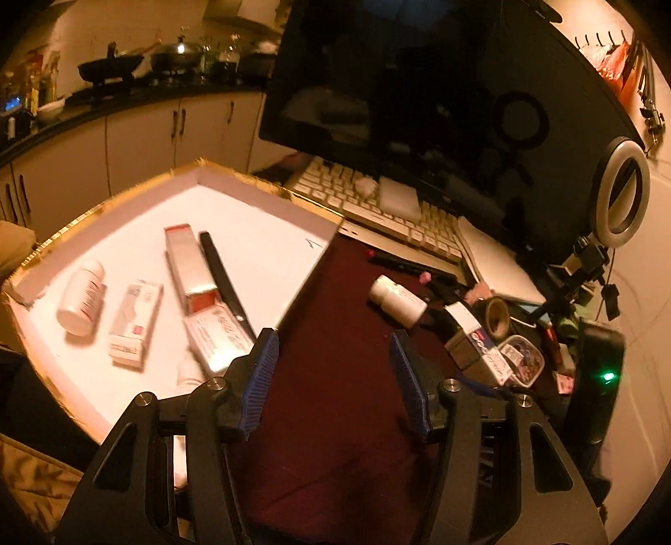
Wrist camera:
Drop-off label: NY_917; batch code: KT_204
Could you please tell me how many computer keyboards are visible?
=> There is one keyboard.
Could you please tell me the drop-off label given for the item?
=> NY_917
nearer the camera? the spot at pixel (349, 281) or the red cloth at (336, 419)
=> Going with the red cloth at (336, 419).
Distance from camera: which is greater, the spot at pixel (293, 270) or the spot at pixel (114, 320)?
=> Looks like the spot at pixel (293, 270).
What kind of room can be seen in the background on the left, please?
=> A kitchen
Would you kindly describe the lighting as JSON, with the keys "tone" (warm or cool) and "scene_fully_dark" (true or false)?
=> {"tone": "warm", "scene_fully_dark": false}
